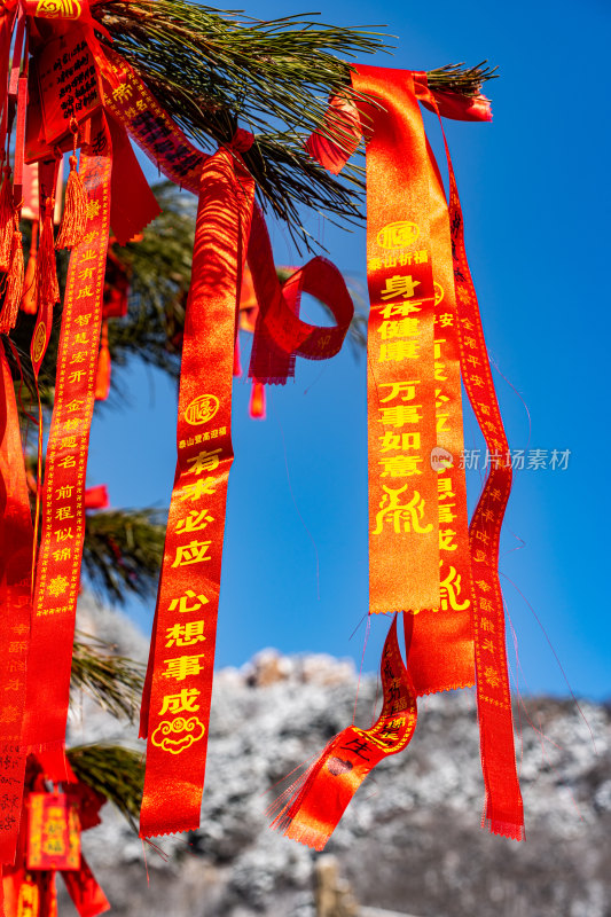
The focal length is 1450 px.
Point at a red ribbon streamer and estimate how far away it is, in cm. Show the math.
Position in the image: (197, 510)
Edge pixels: (169, 831), (226, 149)
Span in pixels = √((226 − 169)² + (831 − 149)²) = 684 px
True span ≈ 58.0 cm
Depth = focal length × true span / span in pixels = 1450 × 58.0 / 684 = 123.0 cm
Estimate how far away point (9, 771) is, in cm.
122.0
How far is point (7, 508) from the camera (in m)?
1.315
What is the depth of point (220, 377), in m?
1.298
